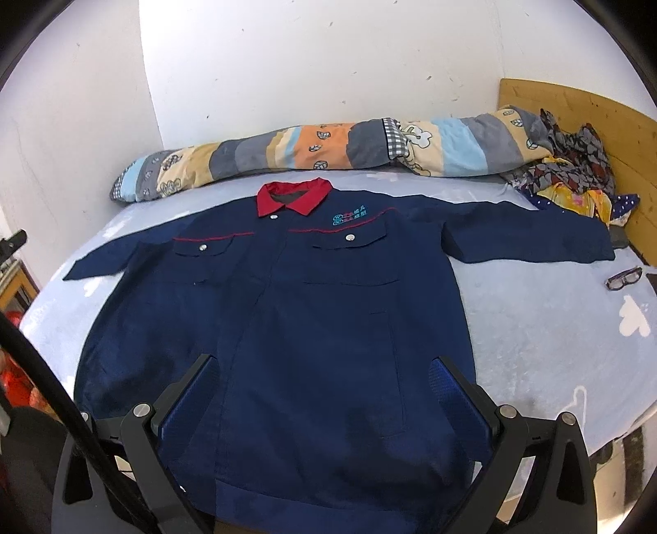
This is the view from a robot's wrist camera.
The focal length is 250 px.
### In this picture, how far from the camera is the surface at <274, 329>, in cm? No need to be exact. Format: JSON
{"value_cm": 28}

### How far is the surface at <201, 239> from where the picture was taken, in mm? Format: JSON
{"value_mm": 473}

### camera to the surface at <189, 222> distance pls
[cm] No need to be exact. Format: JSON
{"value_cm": 56}

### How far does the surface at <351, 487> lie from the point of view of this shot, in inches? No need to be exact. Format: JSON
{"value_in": 6}

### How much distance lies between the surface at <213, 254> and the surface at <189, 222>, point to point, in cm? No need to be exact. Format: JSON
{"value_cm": 22}

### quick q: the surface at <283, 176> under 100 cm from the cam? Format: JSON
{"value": true}

